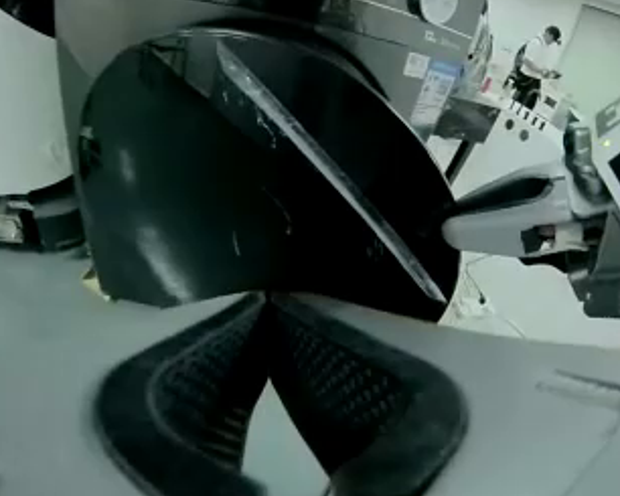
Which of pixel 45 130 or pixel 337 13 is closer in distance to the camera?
pixel 337 13

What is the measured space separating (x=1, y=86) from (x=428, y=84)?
2.515 ft

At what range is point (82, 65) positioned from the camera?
276 millimetres

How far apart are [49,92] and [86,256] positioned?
1.566ft

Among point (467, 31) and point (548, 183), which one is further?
point (467, 31)

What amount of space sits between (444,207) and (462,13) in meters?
0.31

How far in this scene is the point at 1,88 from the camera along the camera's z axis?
34.6 cm

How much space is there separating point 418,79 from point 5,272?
106.9 centimetres

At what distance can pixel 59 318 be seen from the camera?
639mm

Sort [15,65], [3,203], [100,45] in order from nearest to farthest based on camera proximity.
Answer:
[100,45]
[15,65]
[3,203]

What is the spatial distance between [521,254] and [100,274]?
76.0cm

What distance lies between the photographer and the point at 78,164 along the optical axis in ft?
1.25

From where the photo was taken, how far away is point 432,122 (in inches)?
18.26

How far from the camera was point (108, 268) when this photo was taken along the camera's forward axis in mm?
616

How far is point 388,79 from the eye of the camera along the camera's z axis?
1.240 ft

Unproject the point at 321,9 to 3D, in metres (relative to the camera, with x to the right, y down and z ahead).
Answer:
(0.022, -0.274, 0.286)

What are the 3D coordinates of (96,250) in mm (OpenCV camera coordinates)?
(-444, 29, 569)

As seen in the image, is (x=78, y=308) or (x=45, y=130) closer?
(x=45, y=130)

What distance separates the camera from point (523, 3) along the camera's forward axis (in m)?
3.92

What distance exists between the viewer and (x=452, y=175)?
3.917ft

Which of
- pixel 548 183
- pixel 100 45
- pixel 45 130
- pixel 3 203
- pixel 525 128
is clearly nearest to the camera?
pixel 548 183

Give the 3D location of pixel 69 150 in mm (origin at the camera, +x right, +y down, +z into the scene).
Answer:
(-370, -128, 370)

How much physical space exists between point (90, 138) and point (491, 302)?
181.1 cm
